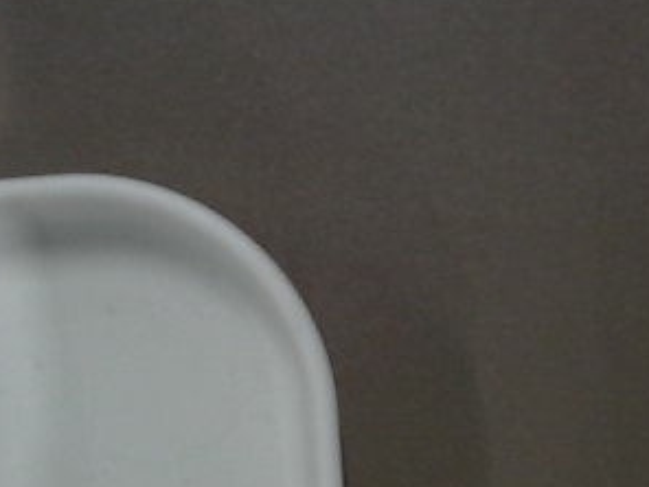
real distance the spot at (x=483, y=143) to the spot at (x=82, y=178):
5.9 centimeters.
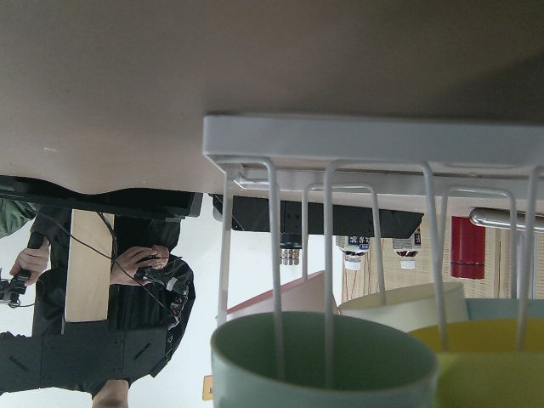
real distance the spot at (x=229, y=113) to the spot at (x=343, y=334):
9.5 centimeters.
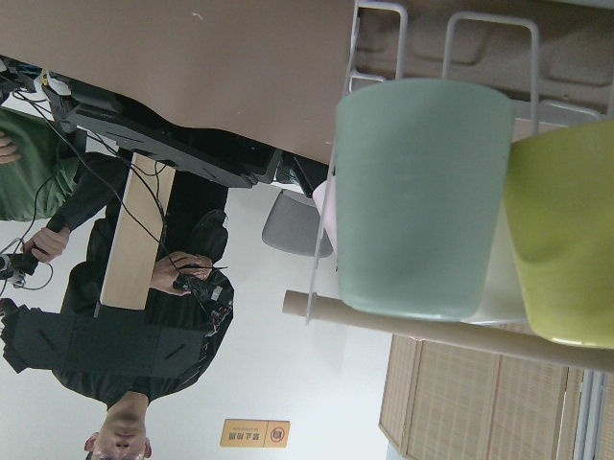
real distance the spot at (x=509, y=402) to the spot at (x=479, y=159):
168.2 centimeters.
